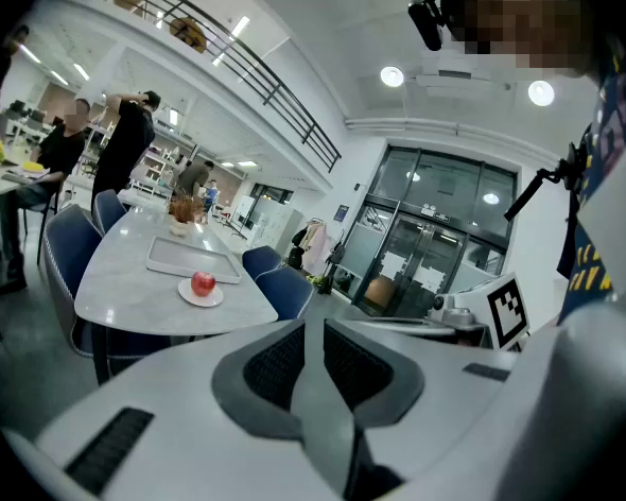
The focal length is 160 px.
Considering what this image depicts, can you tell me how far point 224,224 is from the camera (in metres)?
5.253

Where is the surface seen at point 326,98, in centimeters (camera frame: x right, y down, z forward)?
(32.9, -374.9, 301.3)

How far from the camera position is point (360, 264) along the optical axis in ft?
11.866

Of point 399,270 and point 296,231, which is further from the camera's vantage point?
point 296,231

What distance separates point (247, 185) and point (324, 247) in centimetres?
374.0

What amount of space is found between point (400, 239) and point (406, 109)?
3.124 metres

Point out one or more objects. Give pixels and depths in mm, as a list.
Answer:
- apple [203, 284]: 436 mm

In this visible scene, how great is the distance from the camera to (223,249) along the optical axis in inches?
37.81

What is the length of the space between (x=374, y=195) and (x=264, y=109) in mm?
2981

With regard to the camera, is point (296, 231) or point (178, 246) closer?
point (178, 246)

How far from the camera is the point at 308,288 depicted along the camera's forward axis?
0.880m

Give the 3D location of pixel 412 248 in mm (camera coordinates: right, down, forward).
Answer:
(2073, -20, 3048)

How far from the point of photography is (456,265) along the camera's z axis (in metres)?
2.500

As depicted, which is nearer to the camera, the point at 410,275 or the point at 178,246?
the point at 178,246

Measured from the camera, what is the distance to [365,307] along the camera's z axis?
3371 mm

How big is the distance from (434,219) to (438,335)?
3693 mm

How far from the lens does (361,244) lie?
3.686 meters

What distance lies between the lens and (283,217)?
4.238 metres
